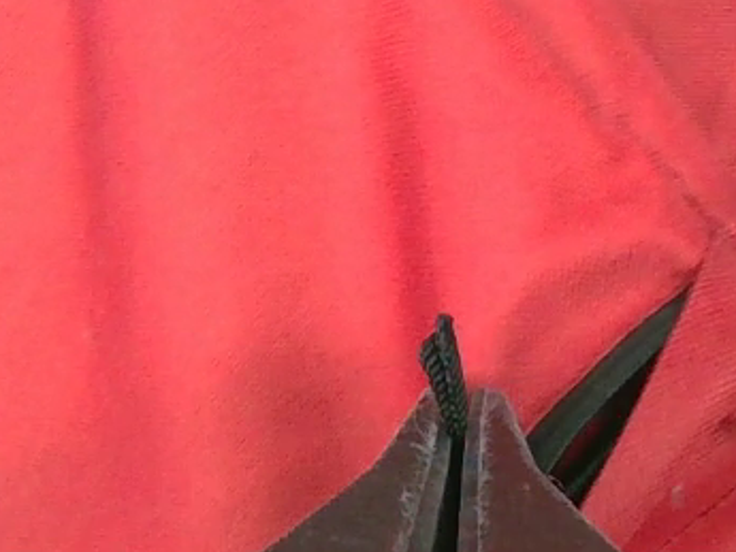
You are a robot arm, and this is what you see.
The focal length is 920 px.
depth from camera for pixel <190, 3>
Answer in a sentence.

The distance from the camera to pixel <190, 3> is 213 millimeters.

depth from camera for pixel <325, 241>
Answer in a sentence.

The distance from the camera to pixel <325, 241> is 206 millimeters.

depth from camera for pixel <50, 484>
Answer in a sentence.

The distance from the camera to pixel <50, 484> is 220 millimeters.

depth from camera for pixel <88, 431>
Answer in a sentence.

The distance from the camera to pixel <88, 431> is 219 millimeters.

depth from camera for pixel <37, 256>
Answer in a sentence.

The distance from the camera to pixel <37, 256> is 225 millimeters.

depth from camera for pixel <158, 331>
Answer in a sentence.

The distance from the camera to pixel <158, 331> is 213 millimeters.

